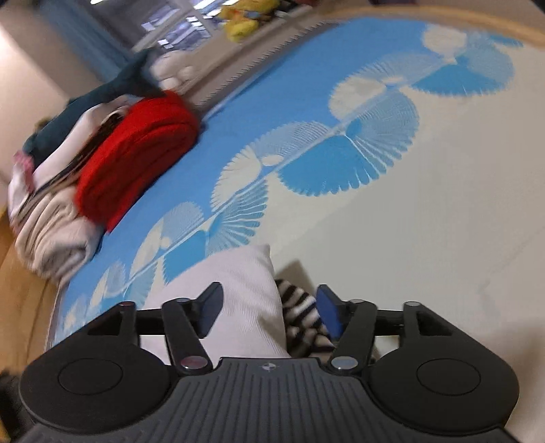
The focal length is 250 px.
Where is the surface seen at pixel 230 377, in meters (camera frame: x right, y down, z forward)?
(-0.009, 0.034, 0.051)

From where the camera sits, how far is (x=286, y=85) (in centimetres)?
65.6

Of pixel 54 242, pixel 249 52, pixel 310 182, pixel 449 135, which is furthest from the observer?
pixel 249 52

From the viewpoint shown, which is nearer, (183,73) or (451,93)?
(451,93)

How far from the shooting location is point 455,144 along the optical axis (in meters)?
0.247

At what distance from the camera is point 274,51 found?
3.402ft

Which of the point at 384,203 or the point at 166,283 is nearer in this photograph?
the point at 384,203

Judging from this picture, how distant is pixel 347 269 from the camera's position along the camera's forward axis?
0.259m

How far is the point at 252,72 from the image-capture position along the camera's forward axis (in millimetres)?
979

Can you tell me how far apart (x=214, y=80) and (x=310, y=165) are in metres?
1.023

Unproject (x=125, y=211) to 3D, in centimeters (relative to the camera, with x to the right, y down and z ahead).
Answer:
(-57.5, -7.1, 89.1)

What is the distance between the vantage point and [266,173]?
45.5 centimetres

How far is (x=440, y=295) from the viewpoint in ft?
0.607

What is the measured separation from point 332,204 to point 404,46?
479mm

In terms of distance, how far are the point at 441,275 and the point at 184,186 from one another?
0.632 m

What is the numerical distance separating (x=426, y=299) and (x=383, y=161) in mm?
192

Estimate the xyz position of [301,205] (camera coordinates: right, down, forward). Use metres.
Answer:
(0.043, -0.033, 0.354)

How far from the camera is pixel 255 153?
20.52 inches

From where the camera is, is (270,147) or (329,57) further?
(329,57)

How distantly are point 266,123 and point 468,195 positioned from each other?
48.4cm

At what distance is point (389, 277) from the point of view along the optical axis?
225mm

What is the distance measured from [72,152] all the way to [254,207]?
2.910 ft

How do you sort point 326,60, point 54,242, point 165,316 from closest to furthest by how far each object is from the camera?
1. point 165,316
2. point 326,60
3. point 54,242
